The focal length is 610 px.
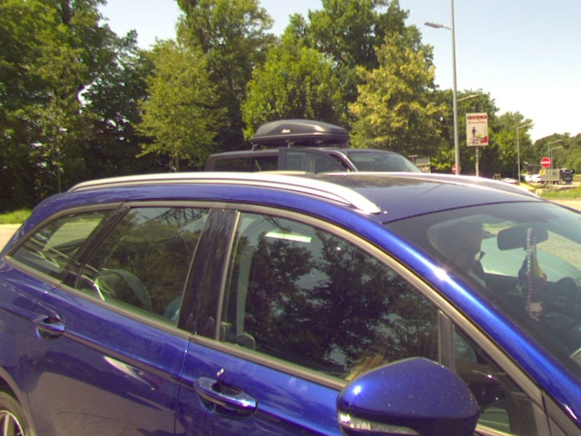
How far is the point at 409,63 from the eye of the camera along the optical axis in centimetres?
2416

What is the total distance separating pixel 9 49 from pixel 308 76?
15256 millimetres

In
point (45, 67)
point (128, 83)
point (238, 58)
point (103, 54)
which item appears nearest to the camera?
point (45, 67)

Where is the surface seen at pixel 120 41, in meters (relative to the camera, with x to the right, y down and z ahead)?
(-11.98, -12.31, 44.41)

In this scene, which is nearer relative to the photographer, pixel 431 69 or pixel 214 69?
pixel 431 69

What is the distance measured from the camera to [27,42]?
2962 centimetres

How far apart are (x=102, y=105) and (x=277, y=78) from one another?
11958 mm

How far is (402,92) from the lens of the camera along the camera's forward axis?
23804mm

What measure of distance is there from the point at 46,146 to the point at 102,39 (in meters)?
10.5

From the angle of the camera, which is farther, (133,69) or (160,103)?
(133,69)

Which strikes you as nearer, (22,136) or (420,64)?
(420,64)

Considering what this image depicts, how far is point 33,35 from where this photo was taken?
32488 mm

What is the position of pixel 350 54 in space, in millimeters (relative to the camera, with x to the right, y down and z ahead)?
(7096, -18688, 70050)

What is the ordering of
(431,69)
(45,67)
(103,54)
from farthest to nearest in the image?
(103,54), (45,67), (431,69)

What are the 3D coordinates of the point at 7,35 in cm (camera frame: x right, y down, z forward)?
(-1212, -776, 2751)

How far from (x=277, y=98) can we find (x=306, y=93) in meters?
1.69

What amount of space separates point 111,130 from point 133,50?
20.2ft

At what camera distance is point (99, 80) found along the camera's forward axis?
1623 inches

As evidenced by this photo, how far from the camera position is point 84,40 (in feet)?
121

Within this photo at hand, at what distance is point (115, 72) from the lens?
4180 centimetres

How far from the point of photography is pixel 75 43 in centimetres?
3623

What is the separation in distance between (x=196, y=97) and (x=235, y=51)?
17.2 metres

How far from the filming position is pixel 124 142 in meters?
40.5
